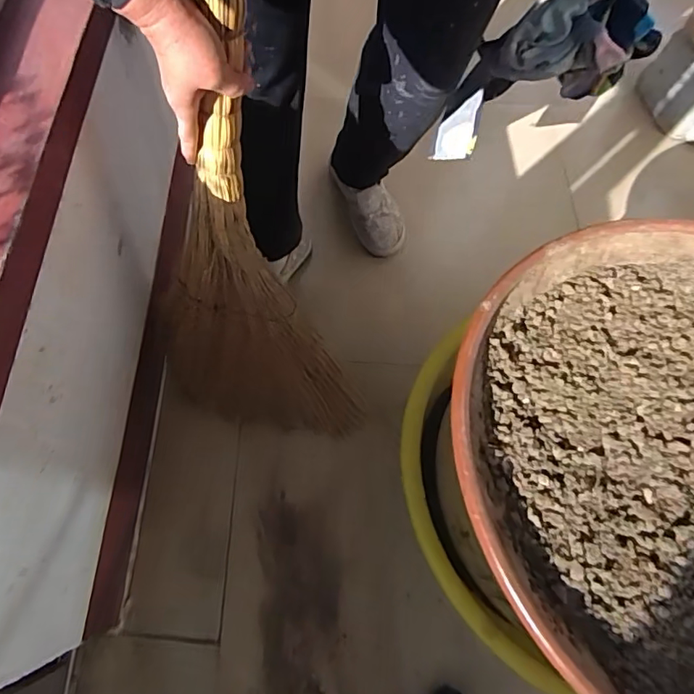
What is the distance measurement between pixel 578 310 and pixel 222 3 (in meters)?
0.451

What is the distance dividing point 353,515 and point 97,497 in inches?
14.27

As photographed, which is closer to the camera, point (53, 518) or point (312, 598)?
point (53, 518)

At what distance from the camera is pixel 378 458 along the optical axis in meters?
0.818

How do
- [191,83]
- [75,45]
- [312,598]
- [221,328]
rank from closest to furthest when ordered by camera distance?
[191,83] < [75,45] < [221,328] < [312,598]

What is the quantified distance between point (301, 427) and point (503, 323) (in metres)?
0.384

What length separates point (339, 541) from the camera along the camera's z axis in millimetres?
784

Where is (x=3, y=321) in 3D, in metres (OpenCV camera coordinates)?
(-0.265, -0.019, 0.361)

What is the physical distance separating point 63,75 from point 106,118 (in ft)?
0.302

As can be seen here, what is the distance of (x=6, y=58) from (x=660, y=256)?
2.310ft

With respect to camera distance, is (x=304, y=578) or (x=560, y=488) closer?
(x=560, y=488)

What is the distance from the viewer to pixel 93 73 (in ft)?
1.539

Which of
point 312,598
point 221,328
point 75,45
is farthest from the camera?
point 312,598

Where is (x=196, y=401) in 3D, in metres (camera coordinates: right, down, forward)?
(-0.242, 0.081, 0.802)

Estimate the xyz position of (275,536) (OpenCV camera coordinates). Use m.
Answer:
(-0.112, 0.267, 0.783)

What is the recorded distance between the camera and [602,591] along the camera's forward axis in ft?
1.571

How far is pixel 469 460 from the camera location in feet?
1.554

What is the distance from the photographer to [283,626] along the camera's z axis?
74.9 centimetres

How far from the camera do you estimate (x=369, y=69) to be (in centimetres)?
64.5

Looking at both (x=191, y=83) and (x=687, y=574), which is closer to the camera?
(x=191, y=83)

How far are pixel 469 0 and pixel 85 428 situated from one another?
0.585 metres

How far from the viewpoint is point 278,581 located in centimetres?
76.5

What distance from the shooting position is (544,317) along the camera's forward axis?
0.565 meters
